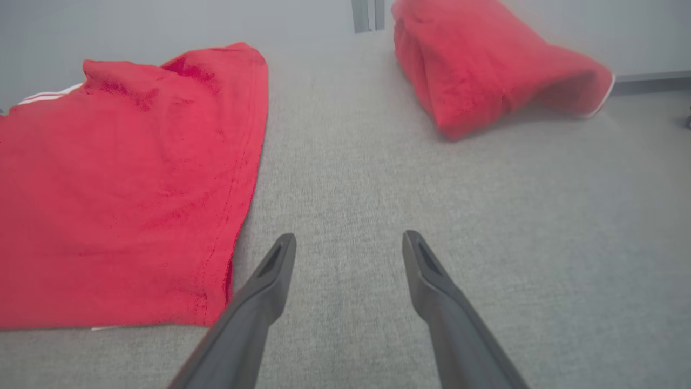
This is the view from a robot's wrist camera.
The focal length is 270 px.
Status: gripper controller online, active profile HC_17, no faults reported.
the depth at the spot at (443, 61) (m)? A rough figure will do.
0.18

What distance separates the spot at (201, 22) from the camera (m)? A rough figure will do.
0.55

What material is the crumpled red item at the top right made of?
Fabric

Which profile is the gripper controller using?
The gripper controller is using profile HC_17.

Which one is farther, camera-wise: the garment at (124, 189) or the spot at (414, 206)?
garment at (124, 189)

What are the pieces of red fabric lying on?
The red fabric pieces are lying on a flat grey surface.

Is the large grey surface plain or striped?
Plain

